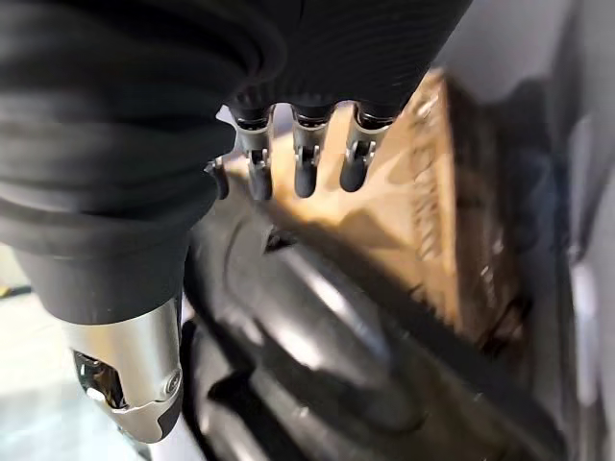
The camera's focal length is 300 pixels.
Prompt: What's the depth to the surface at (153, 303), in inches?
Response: roughly 2.8 in

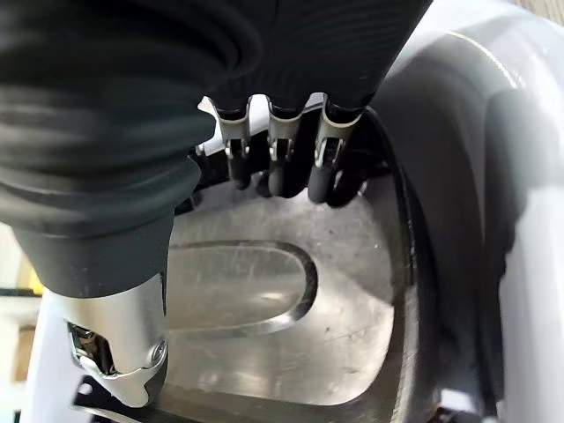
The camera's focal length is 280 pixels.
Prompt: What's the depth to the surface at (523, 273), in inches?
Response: roughly 3.8 in

